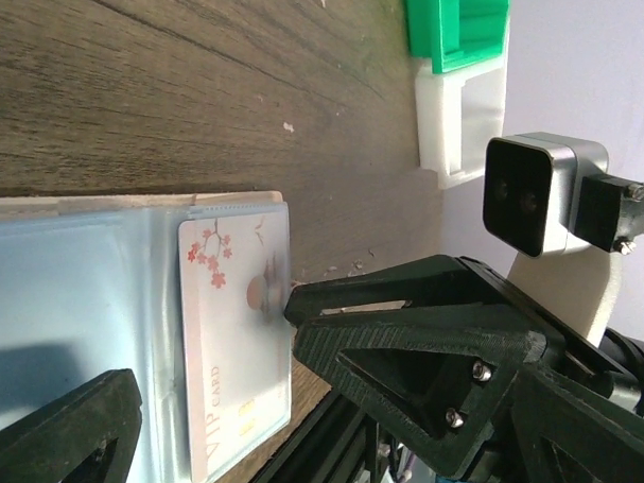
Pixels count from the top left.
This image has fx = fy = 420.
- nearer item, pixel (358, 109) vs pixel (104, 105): Pixel (104, 105)
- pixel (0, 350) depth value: 3 inches
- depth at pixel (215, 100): 6 inches
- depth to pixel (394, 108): 14 inches
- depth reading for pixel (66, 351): 4 inches
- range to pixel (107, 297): 4 inches
